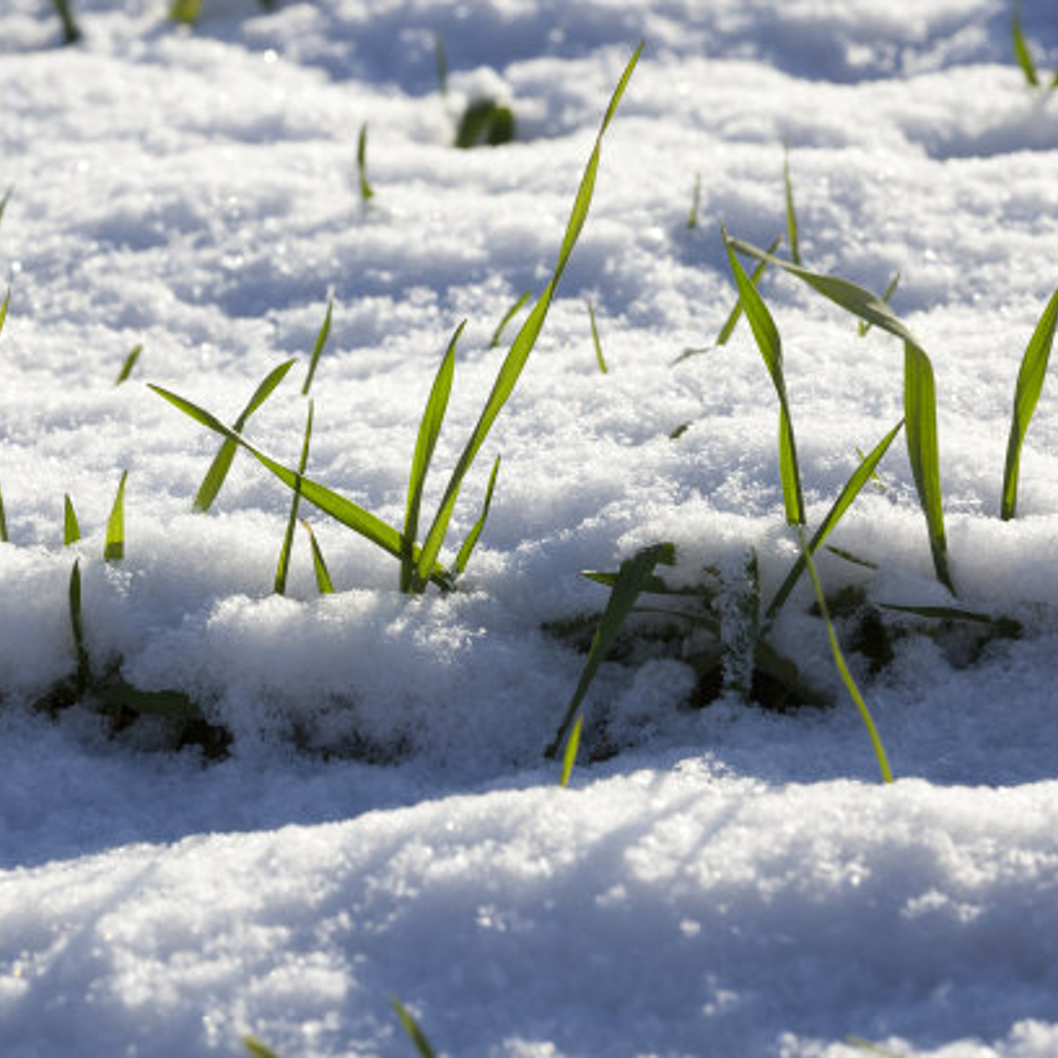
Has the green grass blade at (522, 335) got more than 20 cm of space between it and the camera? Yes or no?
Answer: Yes
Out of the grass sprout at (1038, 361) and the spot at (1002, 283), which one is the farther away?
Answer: I'd go with the spot at (1002, 283).
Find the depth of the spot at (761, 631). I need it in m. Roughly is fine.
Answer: The depth is 0.42 m.
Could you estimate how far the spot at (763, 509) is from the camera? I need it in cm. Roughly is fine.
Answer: Roughly 44 cm from the viewpoint.
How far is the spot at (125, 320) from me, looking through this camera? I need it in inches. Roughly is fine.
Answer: About 22 in from the camera.
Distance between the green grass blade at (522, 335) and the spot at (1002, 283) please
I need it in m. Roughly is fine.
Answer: Best guess: 0.16 m.
